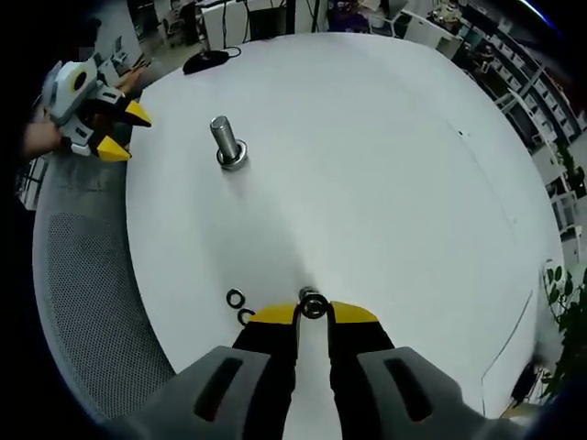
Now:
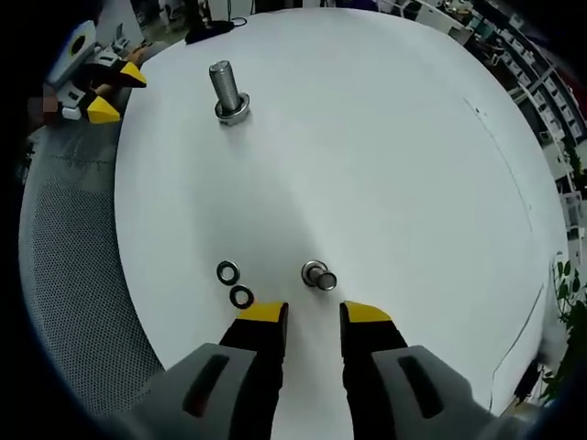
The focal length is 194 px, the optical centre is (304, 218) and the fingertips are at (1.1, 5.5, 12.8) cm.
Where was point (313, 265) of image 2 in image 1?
[306, 289]
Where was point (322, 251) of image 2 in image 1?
[314, 275]
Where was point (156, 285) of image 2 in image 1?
[172, 307]
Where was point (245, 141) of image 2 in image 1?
[245, 185]
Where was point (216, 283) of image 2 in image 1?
[226, 307]
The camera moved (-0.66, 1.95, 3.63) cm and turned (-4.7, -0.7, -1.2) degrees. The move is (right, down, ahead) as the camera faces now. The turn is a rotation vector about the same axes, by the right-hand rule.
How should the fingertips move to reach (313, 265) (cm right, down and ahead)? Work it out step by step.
Same point in image 1: (306, 289)
Lens distortion: small
With the camera's turn undone = (306, 289) rotated by (4.7, 0.7, 1.2) degrees = (307, 272)
Parallax in y = 272 − 265 = 7 px, too small to triangulate
Estimated depth ≈ 14.4 cm
Right of the camera = (x − centre x) × depth ÷ focal length = (313 − 304) × 14.4 ÷ 194 = 0.7 cm
Down from the camera = (y − centre y) × depth ÷ focal length = (265 − 218) × 14.4 ÷ 194 = 3.5 cm
From the fingertips = (right, down, depth) − fingertips = (0.7, 3.5, 14.4) − (1.1, 5.5, 12.8) = (-0.4, -2.0, 1.6) cm
Would the fingertips close on that exact spot? no
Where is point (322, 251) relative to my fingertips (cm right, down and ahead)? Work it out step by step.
Same point in image 1: (314, 275)
Lens distortion: too large to triangulate
Estimated depth ≈ 14.8 cm
Right of the camera = (x − centre x) × depth ÷ focal length = (322 − 304) × 14.8 ÷ 194 = 1.4 cm
Down from the camera = (y − centre y) × depth ÷ focal length = (251 − 218) × 14.8 ÷ 194 = 2.5 cm
From the fingertips = (right, down, depth) − fingertips = (1.4, 2.5, 14.8) − (1.1, 5.5, 12.8) = (0.3, -3.0, 2.0) cm
Would the fingertips close on that exact spot? no
